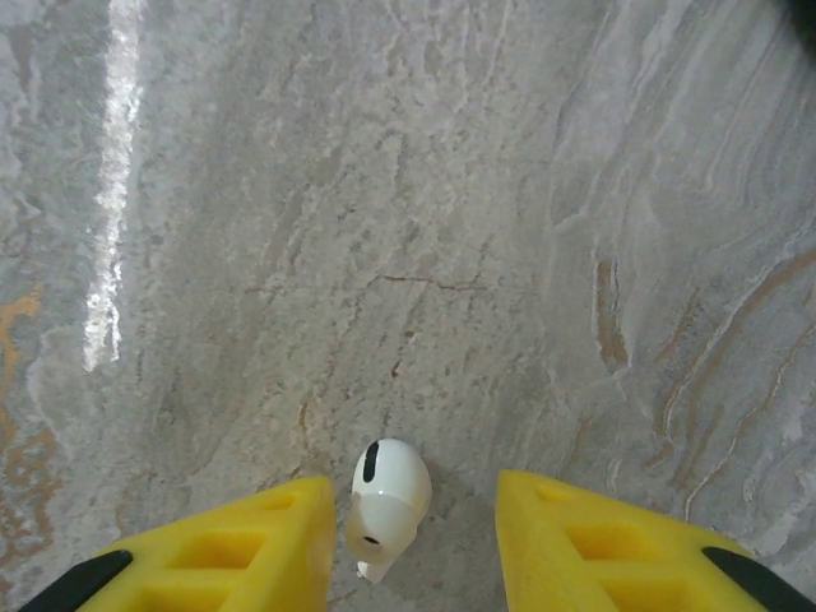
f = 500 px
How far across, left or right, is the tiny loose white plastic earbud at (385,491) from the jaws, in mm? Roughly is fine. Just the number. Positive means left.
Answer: 6
